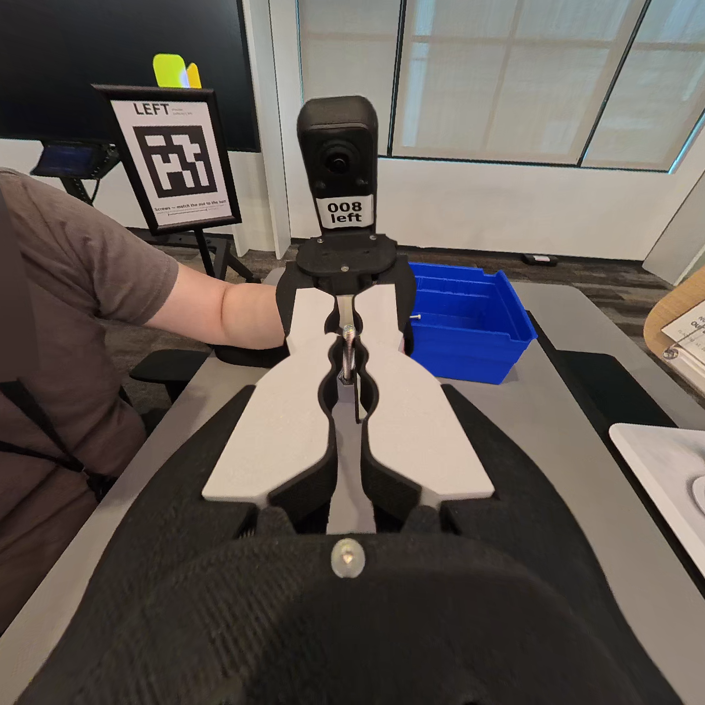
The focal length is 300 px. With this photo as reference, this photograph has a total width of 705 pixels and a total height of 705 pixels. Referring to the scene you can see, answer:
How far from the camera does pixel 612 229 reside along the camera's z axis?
104.26 inches

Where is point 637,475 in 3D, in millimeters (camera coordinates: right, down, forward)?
(330, 143, 343)

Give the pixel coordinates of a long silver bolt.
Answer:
(348, 358)

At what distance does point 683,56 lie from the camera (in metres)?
2.013

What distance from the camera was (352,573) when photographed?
0.171ft

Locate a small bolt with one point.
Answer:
(415, 317)

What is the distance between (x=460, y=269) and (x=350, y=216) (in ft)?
1.304

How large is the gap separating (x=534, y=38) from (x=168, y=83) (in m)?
2.443

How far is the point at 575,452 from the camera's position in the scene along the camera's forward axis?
36.9 centimetres

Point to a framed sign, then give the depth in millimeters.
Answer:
[172, 160], 743 millimeters

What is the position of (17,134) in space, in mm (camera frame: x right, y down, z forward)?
(-1392, -907, 1228)

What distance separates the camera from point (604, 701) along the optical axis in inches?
1.45

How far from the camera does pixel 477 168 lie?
2.464 meters

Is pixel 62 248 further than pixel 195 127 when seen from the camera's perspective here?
No

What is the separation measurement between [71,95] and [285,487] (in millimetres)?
1824

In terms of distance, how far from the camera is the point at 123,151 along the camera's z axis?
27.17 inches

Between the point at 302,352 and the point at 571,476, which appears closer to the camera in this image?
the point at 302,352

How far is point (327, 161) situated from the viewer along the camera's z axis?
0.173m

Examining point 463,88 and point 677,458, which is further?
point 463,88

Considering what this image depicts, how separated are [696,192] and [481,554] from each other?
12.562 feet
